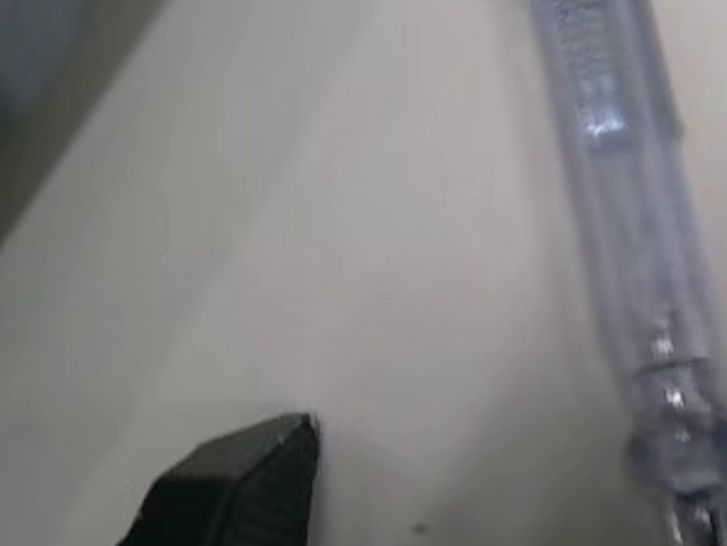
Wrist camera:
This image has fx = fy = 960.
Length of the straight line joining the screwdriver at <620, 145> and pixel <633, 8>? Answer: 1.7cm
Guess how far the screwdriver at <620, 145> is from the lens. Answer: 10.5cm
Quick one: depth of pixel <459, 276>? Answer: 10.6cm
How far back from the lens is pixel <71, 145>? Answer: 11.4cm
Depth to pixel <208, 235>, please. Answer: 11.0cm
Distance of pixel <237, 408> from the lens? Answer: 10.3cm
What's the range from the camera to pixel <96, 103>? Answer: 11.6cm
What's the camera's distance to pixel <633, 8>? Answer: 10.9cm
